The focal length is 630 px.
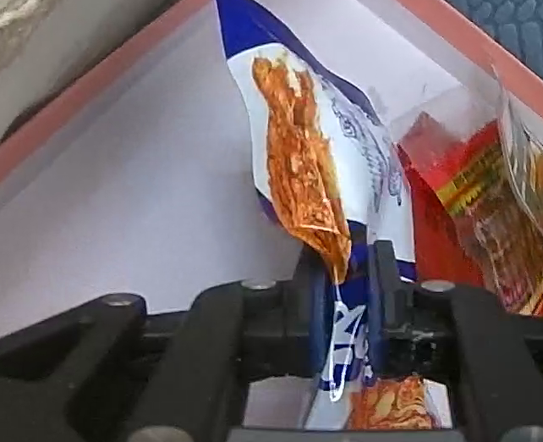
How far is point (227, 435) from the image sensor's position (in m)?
0.069

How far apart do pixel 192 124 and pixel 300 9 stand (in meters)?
0.096

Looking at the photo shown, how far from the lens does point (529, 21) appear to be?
0.311 m

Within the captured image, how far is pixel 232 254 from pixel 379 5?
0.167 metres

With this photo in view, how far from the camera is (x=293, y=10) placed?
0.293 metres

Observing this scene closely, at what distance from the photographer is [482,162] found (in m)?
0.274

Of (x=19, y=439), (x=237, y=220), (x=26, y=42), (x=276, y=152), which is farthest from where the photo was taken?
(x=237, y=220)

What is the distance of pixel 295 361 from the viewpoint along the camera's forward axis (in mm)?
102

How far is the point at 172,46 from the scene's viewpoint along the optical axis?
0.804 ft

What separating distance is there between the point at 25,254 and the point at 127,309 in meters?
0.113

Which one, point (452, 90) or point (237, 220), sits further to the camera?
point (452, 90)

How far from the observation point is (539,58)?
32.2 cm

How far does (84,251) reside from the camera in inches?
8.13

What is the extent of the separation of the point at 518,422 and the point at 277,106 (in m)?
0.089

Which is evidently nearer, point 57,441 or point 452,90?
point 57,441

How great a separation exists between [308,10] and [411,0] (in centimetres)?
6.1

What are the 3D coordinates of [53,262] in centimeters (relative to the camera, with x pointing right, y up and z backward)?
(-7.1, -1.5, -20.0)

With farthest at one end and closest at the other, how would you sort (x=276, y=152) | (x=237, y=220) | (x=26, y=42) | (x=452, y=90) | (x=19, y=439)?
(x=452, y=90) → (x=237, y=220) → (x=26, y=42) → (x=276, y=152) → (x=19, y=439)

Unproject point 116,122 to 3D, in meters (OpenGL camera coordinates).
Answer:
(-0.056, 0.034, -0.224)

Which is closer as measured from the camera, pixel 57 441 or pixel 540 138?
pixel 57 441

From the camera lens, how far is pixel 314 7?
299 mm

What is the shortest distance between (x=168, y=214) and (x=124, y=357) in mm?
136

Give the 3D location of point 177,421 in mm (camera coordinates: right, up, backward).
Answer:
(-11, -23, -70)
